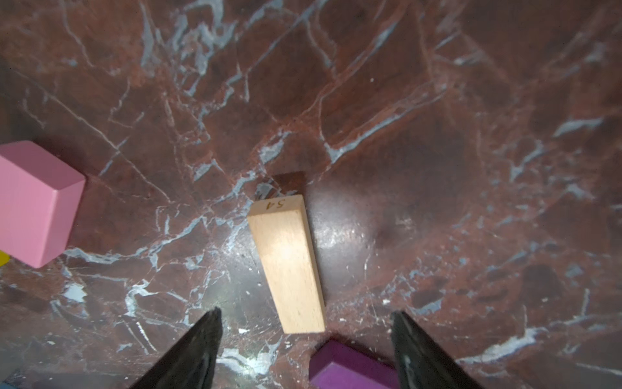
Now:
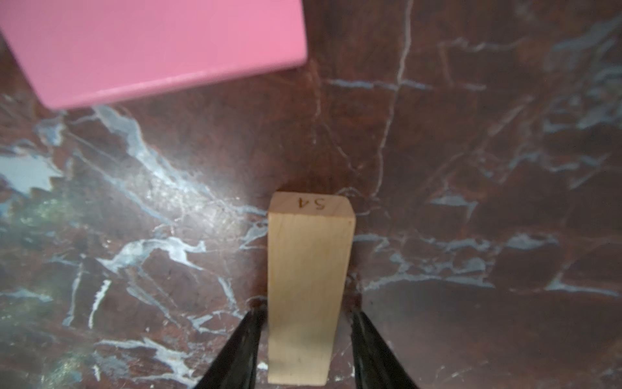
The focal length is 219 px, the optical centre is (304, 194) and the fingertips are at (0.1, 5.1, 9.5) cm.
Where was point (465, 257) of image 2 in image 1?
[252, 190]
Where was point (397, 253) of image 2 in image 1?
[217, 218]
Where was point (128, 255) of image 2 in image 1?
[130, 305]
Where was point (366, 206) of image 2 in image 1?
[174, 209]
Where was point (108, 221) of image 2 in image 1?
[110, 294]
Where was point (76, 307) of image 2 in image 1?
[141, 342]
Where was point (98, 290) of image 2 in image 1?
[139, 329]
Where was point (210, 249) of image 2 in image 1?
[149, 280]
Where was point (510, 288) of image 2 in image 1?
[308, 183]
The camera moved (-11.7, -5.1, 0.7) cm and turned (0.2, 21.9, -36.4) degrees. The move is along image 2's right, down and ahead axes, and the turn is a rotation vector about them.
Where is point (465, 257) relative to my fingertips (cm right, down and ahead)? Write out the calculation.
Match in image 1: (252, 190)
Lens distortion: small
With the camera's turn undone = (252, 190) rotated by (-0.2, -21.9, 36.4) degrees = (172, 126)
Disparity in x = 172 - 465 = -293 px
Pixels from centre = 172 - 304 = -132 px
Depth = (focal length * move right - pixels from centre * move ahead) / disparity = (219 * (-11.7) - (-132) * 0.7) / (-293) = (-2562.3 - (-92.4)) / (-293) = -2469.9 / (-293) = 8.4 cm
Right of the camera = (x - centre x) * depth / focal length = (465 - 304) * 8.4 / 219 = 6.2 cm
Down from the camera = (y - centre y) * depth / focal length = (257 - 194) * 8.4 / 219 = 2.4 cm
From the fingertips = (right, down, depth) - fingertips = (6.2, 2.4, 8.4) - (0.1, 5.1, 9.5) = (6.1, -2.7, -1.1) cm
Is that point where the fingertips would close? no
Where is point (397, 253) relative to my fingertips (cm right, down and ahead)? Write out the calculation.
Match in image 1: (217, 218)
Lens distortion: small
With the camera's turn undone = (217, 218) rotated by (-0.2, -21.9, 36.4) degrees = (106, 122)
Disparity in x = 106 - 397 = -291 px
Pixels from centre = 106 - 304 = -198 px
Depth = (focal length * move right - pixels from centre * move ahead) / disparity = (219 * (-11.7) - (-198) * 0.7) / (-291) = (-2562.3 - (-138.6)) / (-291) = -2423.7 / (-291) = 8.3 cm
Right of the camera = (x - centre x) * depth / focal length = (397 - 304) * 8.3 / 219 = 3.5 cm
Down from the camera = (y - centre y) * depth / focal length = (253 - 194) * 8.3 / 219 = 2.2 cm
From the fingertips = (right, down, depth) - fingertips = (3.5, 2.2, 8.3) - (0.1, 5.1, 9.5) = (3.4, -2.9, -1.2) cm
Is that point where the fingertips would close? no
